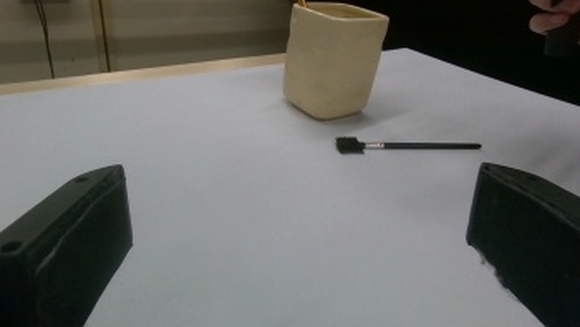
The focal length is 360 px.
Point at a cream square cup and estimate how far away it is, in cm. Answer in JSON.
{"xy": [332, 60], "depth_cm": 35.9}
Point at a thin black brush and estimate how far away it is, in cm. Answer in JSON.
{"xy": [406, 146], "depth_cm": 36.4}
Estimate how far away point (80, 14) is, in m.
1.327
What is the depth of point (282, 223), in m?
0.254
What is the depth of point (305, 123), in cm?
39.1
